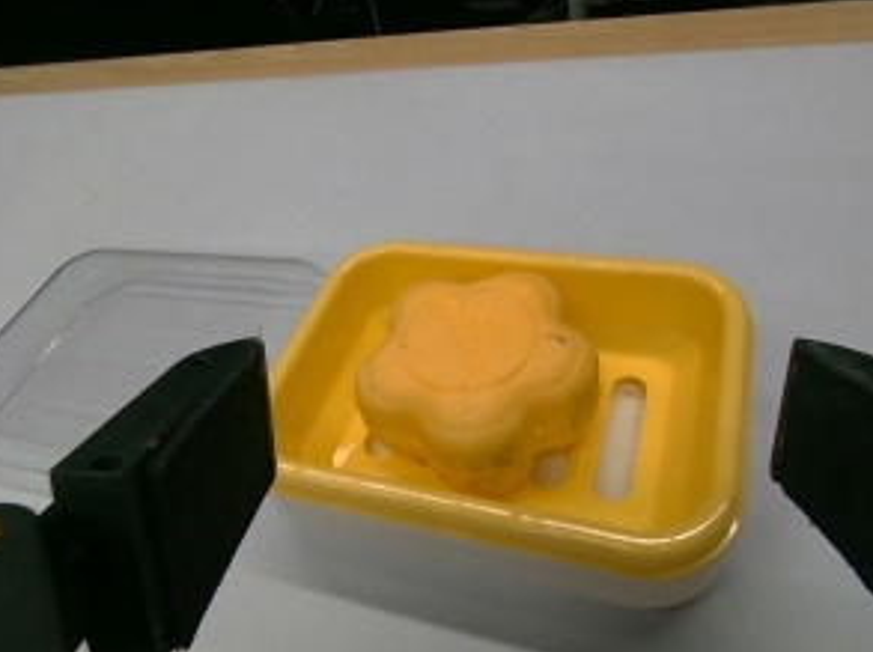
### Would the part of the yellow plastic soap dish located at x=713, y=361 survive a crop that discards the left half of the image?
yes

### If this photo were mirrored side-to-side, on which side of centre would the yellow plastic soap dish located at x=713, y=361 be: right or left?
left

